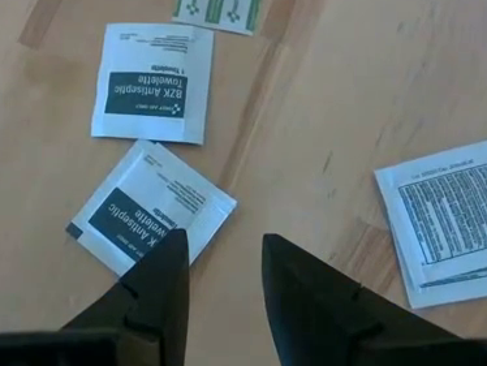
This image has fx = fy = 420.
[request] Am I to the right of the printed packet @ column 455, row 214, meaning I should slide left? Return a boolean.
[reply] False
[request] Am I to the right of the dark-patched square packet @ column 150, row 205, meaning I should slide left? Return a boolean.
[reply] True
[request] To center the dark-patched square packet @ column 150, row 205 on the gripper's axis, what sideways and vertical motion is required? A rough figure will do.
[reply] Left: 3 cm, down: 2 cm
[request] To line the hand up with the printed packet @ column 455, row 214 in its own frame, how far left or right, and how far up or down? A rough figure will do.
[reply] Right: 10 cm, down: 2 cm
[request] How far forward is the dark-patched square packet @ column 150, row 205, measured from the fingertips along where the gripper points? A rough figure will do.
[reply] 8 cm
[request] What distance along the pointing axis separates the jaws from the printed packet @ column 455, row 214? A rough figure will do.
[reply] 7 cm
